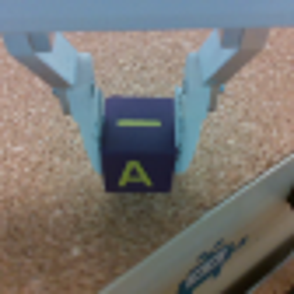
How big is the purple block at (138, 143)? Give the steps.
Physical span ≈ 5.1 cm
Edges: (138, 99), (138, 190)
Span in the image = 190 - 99 = 91 px
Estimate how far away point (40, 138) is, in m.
0.244
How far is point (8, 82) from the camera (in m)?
0.282
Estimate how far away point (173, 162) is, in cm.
18.8
